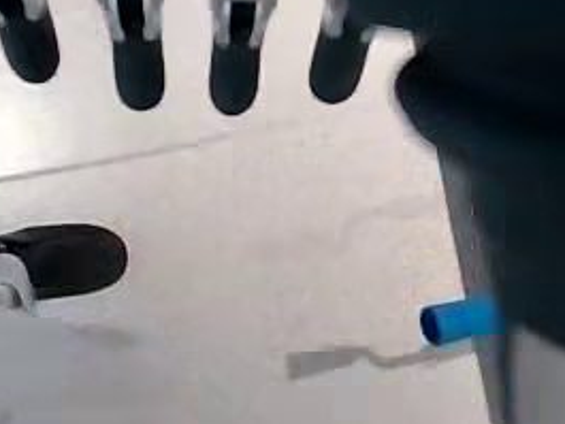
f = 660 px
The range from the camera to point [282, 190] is 70.7 cm.
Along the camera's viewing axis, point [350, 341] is 70.2 cm out.
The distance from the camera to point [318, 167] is 72.5 cm.
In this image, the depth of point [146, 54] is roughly 24.5 cm.
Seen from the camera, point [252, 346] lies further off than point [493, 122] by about 55.6 cm.
